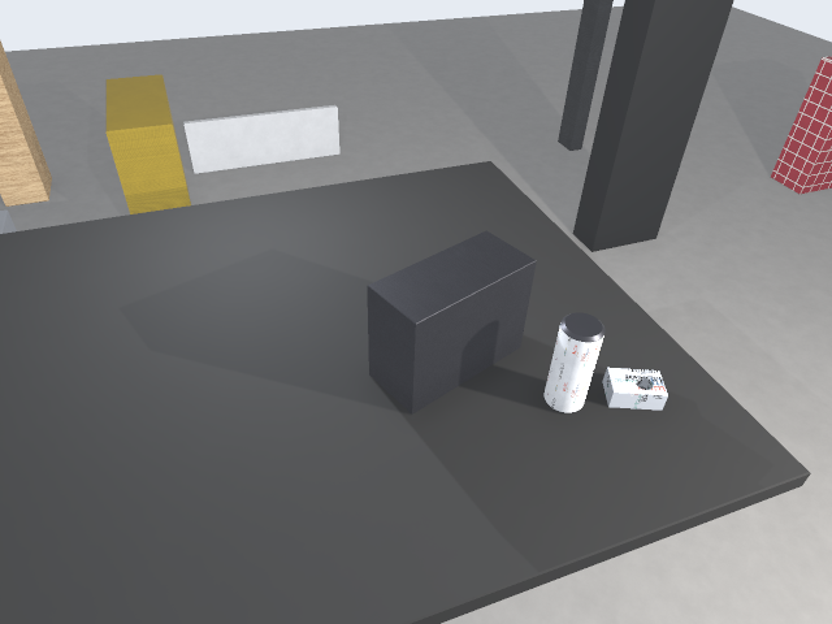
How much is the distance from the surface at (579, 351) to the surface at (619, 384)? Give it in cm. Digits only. 11.8
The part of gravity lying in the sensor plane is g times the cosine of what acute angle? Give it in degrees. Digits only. 40
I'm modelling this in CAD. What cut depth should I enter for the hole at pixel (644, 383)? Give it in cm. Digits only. 1.7
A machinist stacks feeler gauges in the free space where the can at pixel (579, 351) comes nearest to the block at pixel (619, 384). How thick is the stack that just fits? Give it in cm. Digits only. 3.2
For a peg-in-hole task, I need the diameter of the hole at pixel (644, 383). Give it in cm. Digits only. 2.3
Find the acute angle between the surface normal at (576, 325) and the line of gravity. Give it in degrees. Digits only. 1
